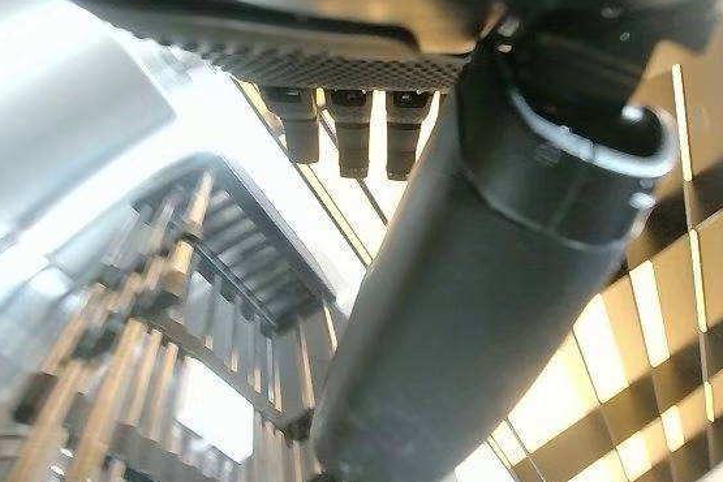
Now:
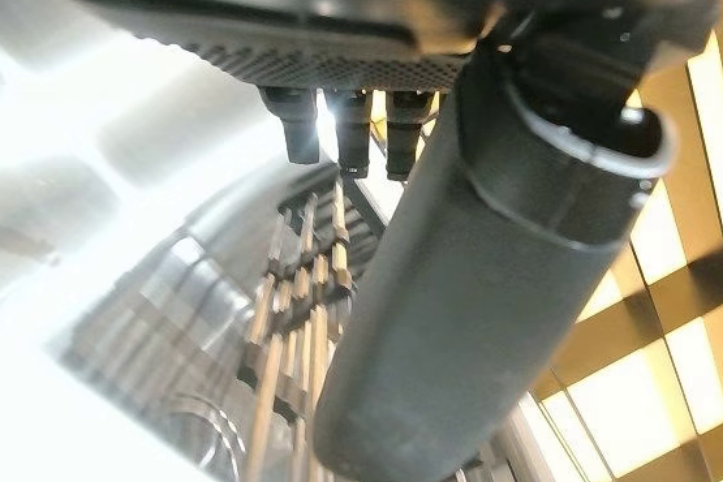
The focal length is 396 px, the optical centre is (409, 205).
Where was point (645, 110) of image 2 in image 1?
on the gripper
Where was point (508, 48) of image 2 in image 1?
on the gripper
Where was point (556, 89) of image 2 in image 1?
on the gripper
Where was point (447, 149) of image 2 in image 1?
on the gripper
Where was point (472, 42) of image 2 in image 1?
on the gripper
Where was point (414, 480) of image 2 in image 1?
on the gripper
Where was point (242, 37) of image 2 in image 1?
on the gripper
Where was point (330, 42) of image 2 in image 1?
on the gripper
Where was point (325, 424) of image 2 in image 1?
on the gripper
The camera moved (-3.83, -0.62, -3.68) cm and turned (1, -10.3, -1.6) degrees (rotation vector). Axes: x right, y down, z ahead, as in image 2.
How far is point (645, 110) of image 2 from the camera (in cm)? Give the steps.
Same point in image 1: it moves with the camera, so can't triangulate
Depth by eye ≈ 6.0 cm
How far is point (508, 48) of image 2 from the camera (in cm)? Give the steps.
Same point in image 1: it moves with the camera, so can't triangulate
Depth by eye ≈ 5.9 cm
